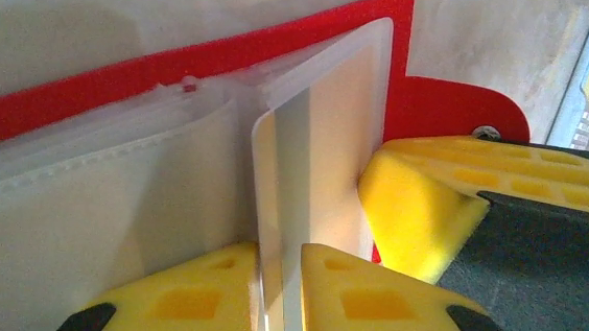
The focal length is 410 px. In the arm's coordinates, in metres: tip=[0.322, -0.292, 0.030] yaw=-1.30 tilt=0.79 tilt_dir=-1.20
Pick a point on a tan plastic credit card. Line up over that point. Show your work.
Tan plastic credit card: pixel (316, 134)
Spot straight below the gripper: (274, 259)
Error right in the picture ≈ 0.019 m
Error up in the picture ≈ 0.025 m
Picture right, in the arm's axes = (cos(yaw), sin(yaw)) = (cos(-1.30), sin(-1.30)) = (0.267, -0.964)
Picture up, in the arm's axes = (-sin(yaw), cos(yaw)) = (0.964, 0.267)
Move = error right × picture right + error up × picture up = 0.019 × (0.267, -0.964) + 0.025 × (0.964, 0.267) = (0.029, -0.012) m
New position = tip + move = (0.322, -0.292) + (0.029, -0.012) = (0.351, -0.304) m
Distance to move = √(0.029² + (-0.012)²) = 0.031 m
Already lined up (within 0.02 m)? 0.031 ≥ 0.02, so no
